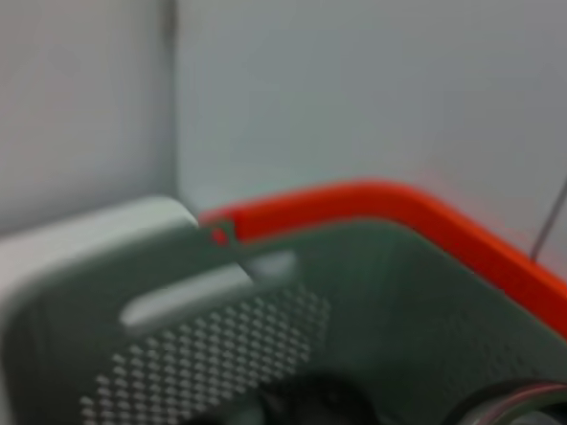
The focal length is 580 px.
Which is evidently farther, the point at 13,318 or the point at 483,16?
the point at 483,16

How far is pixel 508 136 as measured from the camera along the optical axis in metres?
0.313

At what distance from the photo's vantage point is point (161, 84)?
601mm

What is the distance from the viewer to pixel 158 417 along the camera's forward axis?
0.379 metres

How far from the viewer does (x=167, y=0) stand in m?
0.545

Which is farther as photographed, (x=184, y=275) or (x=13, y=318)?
(x=184, y=275)

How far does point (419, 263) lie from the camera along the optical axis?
0.367 metres

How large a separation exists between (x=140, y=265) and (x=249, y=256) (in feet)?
0.230

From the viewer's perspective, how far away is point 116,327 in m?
0.312

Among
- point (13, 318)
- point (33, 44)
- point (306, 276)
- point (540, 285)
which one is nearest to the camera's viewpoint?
point (13, 318)

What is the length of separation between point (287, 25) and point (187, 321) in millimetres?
243

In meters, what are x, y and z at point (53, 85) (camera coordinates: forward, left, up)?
(0.541, 0.210, 0.116)

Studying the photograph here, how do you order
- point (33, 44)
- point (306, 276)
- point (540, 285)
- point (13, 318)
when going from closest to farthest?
1. point (13, 318)
2. point (540, 285)
3. point (306, 276)
4. point (33, 44)

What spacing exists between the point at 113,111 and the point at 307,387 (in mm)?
345

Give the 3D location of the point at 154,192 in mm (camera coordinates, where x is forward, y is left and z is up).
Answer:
(678, 149, 23)

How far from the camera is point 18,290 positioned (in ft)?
0.845

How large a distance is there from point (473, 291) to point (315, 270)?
101 millimetres

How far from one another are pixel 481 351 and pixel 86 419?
23.3 centimetres

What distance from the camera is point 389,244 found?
0.374 m

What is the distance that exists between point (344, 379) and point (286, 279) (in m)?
0.099

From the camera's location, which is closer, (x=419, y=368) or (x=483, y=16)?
(x=483, y=16)

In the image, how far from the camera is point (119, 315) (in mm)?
307

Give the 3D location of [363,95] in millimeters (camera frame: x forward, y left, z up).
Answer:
(396, -55, 80)
